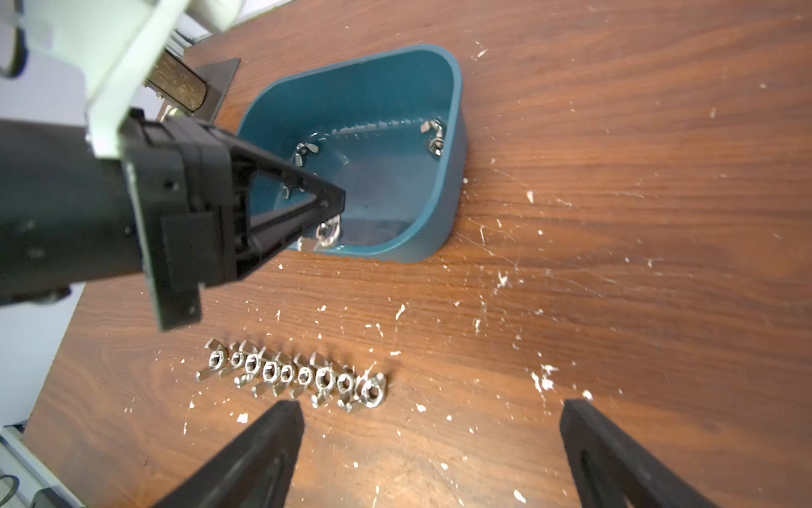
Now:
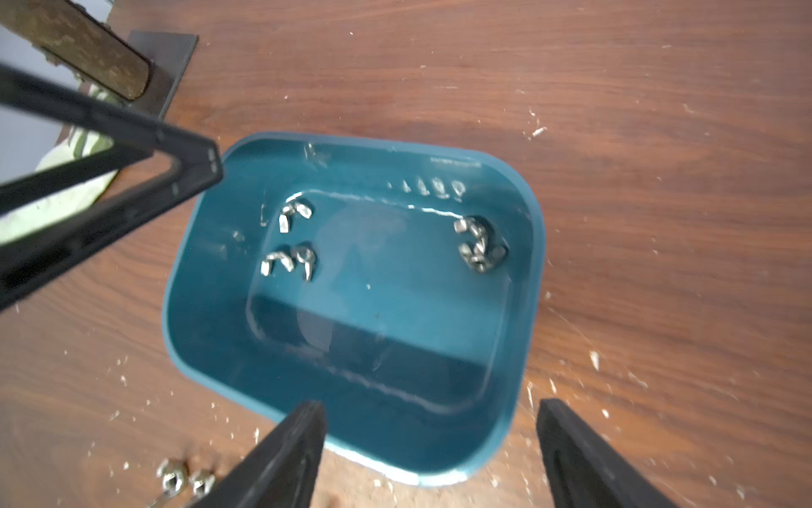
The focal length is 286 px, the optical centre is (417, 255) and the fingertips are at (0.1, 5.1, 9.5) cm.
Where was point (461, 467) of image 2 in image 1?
[409, 230]
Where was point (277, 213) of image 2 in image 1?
[293, 153]
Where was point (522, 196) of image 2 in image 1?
[450, 66]
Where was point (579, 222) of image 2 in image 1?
[514, 105]
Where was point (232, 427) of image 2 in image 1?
[261, 313]
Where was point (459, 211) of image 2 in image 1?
[423, 115]
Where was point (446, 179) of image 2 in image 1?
[405, 82]
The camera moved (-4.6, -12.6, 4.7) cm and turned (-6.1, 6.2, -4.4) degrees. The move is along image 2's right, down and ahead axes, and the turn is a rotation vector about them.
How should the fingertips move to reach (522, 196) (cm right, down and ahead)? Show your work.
In image 1: (450, 66)
Lens distortion: small, but non-square pixels can throw off triangulation
Depth by eye ≈ 15.5 cm
Right of the camera ≈ 5.7 cm
Down from the camera ≈ -3.0 cm
From the fingertips = (right, down, depth) − fingertips = (5.7, -3.0, 15.5) − (0.1, 5.1, 9.5) = (5.6, -8.1, 6.0) cm
Between the fingers? no
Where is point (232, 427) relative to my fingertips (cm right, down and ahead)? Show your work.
In image 1: (261, 313)
Lens distortion: small
Without the rotation = (261, 313) rotated by (6.1, -6.2, 4.4) degrees = (218, 271)
Disparity in y = 271 − 427 = -156 px
Pixels from centre = 271 − 255 = 16 px
Depth = (focal length × move down − pixels from centre × move ahead) / disparity = (286 × (-12.6) − 16 × 4.7) / (-156) = (-3603.6 − 75.2) / (-156) = -3678.8 / (-156) = 23.6 cm
Right of the camera ≈ -15.5 cm
Down from the camera ≈ 13.4 cm
From the fingertips = (right, down, depth) − fingertips = (-15.5, 13.4, 23.6) − (0.1, 5.1, 9.5) = (-15.6, 8.3, 14.1) cm
Between the fingers? no
